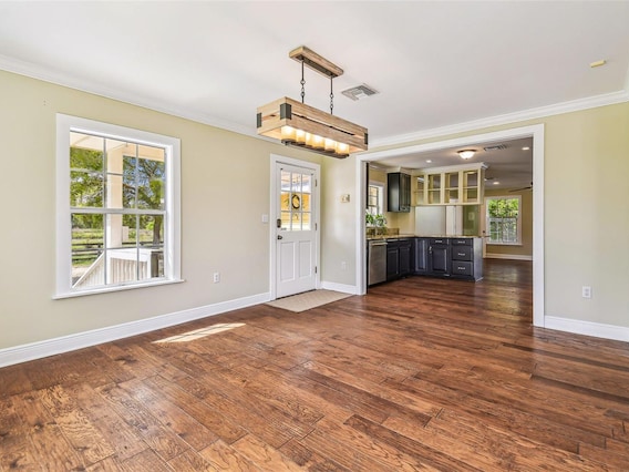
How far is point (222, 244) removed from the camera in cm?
432

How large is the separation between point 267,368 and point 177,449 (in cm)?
101

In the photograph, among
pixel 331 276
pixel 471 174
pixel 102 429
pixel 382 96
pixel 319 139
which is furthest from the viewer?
pixel 471 174

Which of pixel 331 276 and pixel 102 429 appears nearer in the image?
pixel 102 429

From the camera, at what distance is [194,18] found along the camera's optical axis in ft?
7.00

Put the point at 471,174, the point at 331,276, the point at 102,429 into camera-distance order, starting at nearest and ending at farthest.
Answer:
the point at 102,429 < the point at 331,276 < the point at 471,174

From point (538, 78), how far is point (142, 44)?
3254 millimetres

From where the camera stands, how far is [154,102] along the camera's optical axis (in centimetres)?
357

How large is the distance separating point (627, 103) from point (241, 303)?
4749 millimetres

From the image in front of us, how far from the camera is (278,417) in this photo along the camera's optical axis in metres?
1.98

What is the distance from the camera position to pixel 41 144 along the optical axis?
289 cm

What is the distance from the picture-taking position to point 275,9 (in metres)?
2.03

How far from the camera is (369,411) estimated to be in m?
2.03

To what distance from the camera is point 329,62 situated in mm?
2664

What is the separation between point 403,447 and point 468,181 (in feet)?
21.7

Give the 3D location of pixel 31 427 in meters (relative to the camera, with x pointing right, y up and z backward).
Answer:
(-1.59, -1.07, -1.90)

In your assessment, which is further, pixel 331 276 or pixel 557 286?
pixel 331 276

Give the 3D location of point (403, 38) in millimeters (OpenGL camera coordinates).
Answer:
(619, 1371, -2338)

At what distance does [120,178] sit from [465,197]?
21.0 feet

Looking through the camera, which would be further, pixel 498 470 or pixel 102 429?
pixel 102 429

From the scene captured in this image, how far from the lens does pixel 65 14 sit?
212cm

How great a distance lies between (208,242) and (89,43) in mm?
2281

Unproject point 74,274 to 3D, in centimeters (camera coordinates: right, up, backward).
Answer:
(-225, -36, -318)
